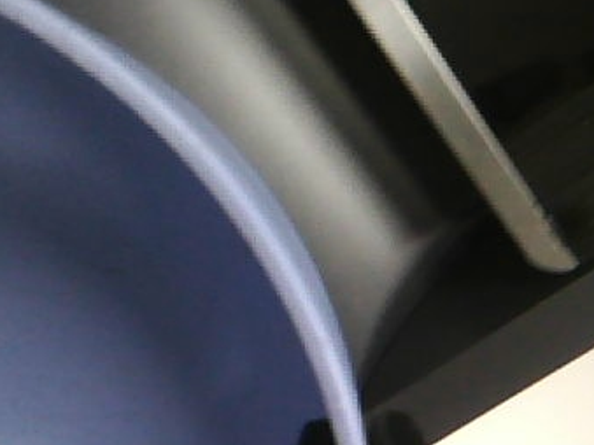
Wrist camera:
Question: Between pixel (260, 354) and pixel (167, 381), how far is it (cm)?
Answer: Close to 2.6 cm.

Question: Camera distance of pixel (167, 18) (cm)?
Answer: I'd say 33.2 cm.

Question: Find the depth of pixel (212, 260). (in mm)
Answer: Depth: 151 mm.

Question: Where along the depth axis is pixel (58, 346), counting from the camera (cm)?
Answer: It's roughly 17.5 cm from the lens.

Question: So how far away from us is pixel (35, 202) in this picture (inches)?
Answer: Depth: 6.6 in.

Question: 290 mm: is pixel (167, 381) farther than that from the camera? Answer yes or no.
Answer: No.

